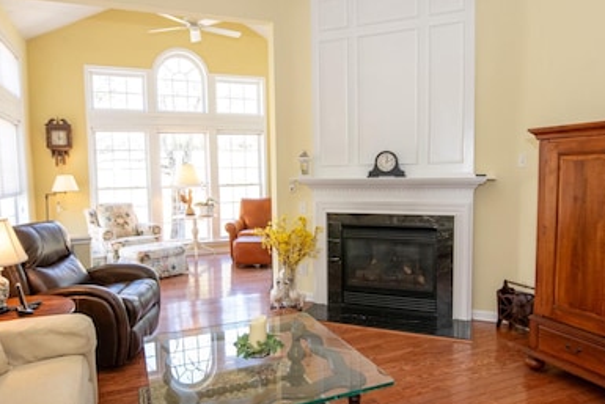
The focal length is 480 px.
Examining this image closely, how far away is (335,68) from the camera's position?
4489 mm

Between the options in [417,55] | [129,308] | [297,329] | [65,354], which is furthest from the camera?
[417,55]

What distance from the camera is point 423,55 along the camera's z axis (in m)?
4.14

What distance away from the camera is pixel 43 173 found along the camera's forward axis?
23.5 feet

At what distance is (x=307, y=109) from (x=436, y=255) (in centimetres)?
186

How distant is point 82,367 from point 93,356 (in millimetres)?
243

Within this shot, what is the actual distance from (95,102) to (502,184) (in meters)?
6.06

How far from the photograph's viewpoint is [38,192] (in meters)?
7.12

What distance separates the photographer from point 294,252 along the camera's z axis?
448 cm

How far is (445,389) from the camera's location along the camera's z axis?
2.91 meters

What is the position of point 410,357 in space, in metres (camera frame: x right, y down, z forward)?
(0.79, 1.13, 3.42)

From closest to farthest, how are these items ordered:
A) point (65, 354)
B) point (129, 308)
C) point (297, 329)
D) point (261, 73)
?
point (65, 354), point (297, 329), point (129, 308), point (261, 73)

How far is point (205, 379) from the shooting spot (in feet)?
7.28

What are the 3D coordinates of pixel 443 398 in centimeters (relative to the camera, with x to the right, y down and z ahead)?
(84, 117, 279)

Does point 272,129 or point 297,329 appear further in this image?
point 272,129

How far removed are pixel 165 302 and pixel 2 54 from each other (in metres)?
3.44

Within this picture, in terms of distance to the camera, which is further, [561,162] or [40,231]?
[40,231]

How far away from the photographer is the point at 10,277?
314 cm

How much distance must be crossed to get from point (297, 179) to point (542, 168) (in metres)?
2.21

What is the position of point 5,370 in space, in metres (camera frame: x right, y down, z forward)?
(-1.37, 0.78, 2.23)

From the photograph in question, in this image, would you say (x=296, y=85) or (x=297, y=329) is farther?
(x=296, y=85)

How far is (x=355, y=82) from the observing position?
174 inches

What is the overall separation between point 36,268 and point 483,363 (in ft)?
10.7
